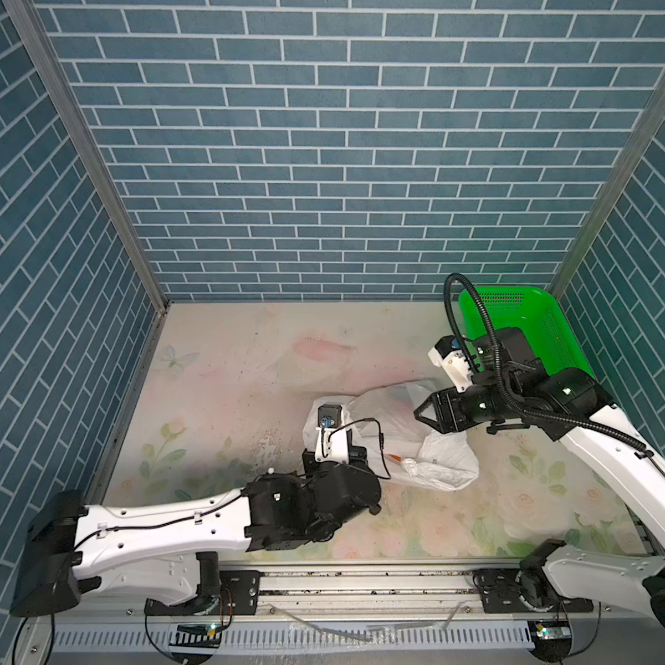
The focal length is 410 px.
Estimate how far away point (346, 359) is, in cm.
111.5
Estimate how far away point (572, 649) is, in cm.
70.1
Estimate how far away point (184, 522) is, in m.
0.458
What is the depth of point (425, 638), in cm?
71.3
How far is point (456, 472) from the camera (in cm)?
73.9
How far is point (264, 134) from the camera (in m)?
0.895
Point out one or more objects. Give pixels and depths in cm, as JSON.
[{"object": "aluminium base rail", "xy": [307, 617], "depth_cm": 73.2}]
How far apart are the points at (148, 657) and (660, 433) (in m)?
1.057
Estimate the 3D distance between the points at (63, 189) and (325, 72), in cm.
58.5
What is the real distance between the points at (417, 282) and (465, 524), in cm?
67.4
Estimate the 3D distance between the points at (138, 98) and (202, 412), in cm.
70.2
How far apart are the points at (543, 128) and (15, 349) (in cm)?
113.0
